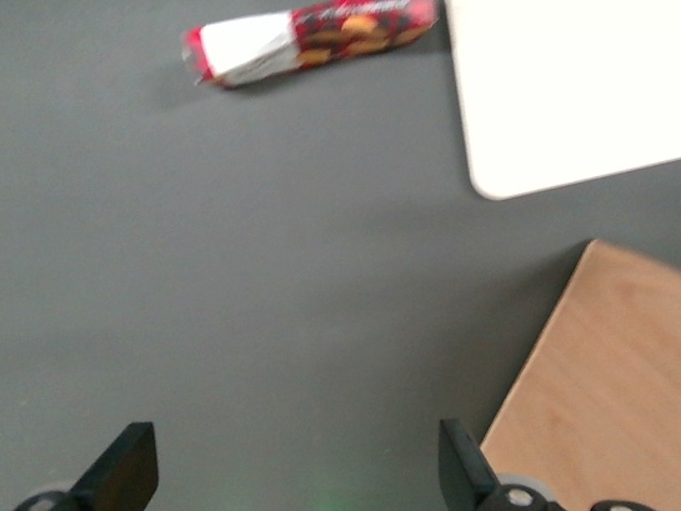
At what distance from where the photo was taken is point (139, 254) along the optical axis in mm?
564

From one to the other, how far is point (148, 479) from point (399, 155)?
45.3cm

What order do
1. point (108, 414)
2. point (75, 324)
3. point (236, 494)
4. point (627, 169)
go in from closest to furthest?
point (627, 169) → point (75, 324) → point (108, 414) → point (236, 494)

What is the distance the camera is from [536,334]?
1.992 ft

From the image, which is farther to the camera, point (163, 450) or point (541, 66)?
point (163, 450)

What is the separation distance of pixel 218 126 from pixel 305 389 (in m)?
0.34

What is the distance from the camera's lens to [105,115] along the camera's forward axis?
1.699ft

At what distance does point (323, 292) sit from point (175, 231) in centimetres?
18.7

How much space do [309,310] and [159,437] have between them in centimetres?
27.9

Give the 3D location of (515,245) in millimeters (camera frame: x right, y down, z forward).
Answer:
(205, -11, 572)

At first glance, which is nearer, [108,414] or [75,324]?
[75,324]

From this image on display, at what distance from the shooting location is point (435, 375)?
621 millimetres

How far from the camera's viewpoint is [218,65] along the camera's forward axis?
0.41m

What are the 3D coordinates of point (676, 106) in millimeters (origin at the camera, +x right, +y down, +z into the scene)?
(359, -159, 528)

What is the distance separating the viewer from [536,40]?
0.51 m

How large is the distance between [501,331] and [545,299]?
6.5 cm

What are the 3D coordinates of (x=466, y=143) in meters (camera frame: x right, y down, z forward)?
(0.137, -0.122, 0.535)

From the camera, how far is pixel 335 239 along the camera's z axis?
0.56m

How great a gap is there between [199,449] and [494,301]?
0.44 meters

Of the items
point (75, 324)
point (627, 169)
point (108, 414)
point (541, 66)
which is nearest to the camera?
point (541, 66)

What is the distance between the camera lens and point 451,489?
13.2cm

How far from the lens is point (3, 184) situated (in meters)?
0.54

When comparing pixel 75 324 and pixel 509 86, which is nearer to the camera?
pixel 509 86
